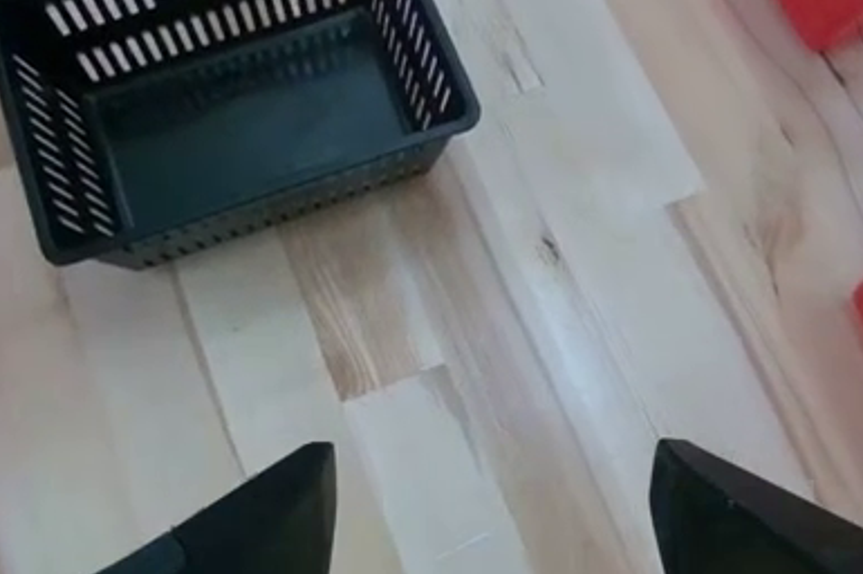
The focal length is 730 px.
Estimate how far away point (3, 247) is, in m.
0.30
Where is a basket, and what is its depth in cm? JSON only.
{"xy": [232, 79], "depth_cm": 31.6}
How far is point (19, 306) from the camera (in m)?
0.29
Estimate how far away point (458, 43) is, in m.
0.33
